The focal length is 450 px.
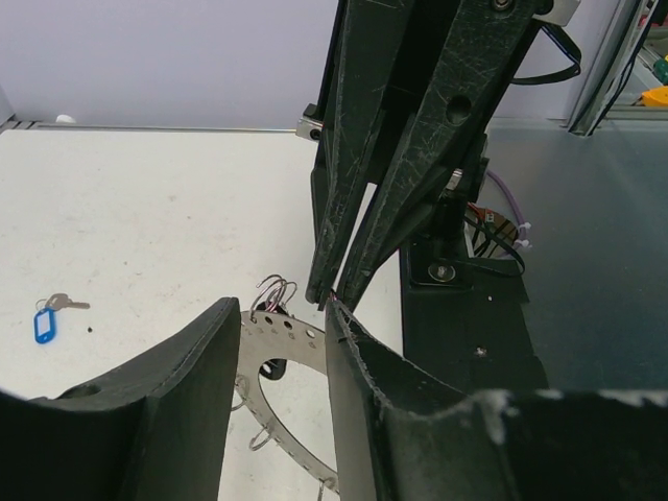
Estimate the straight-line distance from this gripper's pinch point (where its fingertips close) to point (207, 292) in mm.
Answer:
388

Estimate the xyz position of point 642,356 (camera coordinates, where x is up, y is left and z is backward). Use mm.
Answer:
(-104, -300, -462)

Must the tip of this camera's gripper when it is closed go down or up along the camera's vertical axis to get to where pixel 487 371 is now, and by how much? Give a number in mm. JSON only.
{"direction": "down", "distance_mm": 97}

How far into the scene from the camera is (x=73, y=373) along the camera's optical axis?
1.425ft

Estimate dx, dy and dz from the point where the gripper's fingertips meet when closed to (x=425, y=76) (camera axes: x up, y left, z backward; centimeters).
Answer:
(8.2, -5.0, -1.9)

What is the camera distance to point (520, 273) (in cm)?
53.0

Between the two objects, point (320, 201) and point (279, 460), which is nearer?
point (320, 201)

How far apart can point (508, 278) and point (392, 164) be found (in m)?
0.411

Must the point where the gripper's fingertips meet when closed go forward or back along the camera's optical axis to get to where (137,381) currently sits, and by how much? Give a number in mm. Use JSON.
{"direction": "back", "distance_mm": 72}

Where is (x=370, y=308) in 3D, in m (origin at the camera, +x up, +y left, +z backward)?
(-0.064, -0.038, -0.501)

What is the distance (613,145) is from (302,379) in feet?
2.031

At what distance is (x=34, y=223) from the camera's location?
597 millimetres

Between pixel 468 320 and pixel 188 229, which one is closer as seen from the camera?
pixel 468 320

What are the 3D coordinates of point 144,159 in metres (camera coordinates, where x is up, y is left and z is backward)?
(0.148, 0.307, -0.708)

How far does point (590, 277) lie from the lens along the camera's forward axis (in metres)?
0.535

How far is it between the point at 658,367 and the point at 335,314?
46.0 centimetres

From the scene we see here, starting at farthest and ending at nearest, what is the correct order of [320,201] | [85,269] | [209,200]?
1. [209,200]
2. [85,269]
3. [320,201]

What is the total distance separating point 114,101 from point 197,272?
0.483m

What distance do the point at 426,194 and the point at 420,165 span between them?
30 mm

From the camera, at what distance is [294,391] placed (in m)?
0.427

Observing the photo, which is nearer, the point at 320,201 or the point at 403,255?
the point at 320,201

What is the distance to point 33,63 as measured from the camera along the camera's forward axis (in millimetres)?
770

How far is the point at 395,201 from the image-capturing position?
0.523 feet

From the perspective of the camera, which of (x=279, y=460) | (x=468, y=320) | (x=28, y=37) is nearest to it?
(x=279, y=460)

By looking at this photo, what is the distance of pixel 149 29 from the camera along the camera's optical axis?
71.9 cm

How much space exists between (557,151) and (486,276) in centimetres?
31.1

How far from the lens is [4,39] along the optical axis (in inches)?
29.26
